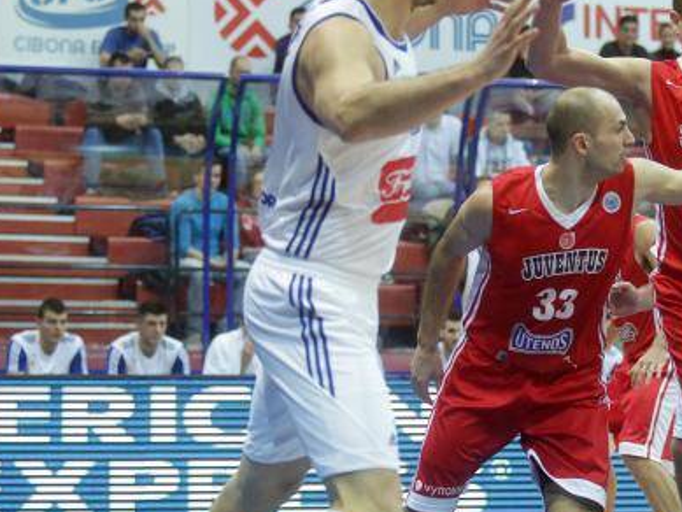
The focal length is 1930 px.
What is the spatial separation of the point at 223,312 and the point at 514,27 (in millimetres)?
8959

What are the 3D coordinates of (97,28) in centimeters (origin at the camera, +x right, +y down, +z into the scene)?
(-210, -196, 1691)

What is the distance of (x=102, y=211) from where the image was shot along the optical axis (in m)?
13.0

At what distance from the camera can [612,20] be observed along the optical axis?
58.6 feet

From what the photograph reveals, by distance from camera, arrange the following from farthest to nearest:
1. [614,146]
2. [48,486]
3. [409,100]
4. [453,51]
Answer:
1. [453,51]
2. [48,486]
3. [614,146]
4. [409,100]

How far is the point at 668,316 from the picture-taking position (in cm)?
745

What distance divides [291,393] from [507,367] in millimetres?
1792

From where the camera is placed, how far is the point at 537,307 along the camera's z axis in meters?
6.64

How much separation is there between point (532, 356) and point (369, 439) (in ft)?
5.91

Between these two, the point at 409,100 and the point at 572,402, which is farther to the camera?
the point at 572,402

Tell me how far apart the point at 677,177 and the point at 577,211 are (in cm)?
36

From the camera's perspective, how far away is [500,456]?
43.2 feet

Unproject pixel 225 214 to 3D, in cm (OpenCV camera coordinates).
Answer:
(-79, -28, 1341)

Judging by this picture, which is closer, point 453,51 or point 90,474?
point 90,474

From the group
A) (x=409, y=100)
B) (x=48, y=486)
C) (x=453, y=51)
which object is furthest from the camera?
(x=453, y=51)

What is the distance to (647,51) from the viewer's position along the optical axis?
17.5 metres

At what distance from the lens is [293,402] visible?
5069 mm

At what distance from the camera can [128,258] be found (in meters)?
13.2

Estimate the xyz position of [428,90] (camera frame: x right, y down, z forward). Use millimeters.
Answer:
(212, -401, 4683)

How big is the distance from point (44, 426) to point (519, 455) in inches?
125

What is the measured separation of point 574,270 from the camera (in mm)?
6604

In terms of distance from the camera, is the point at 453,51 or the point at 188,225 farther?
the point at 453,51

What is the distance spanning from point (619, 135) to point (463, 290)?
7809 mm
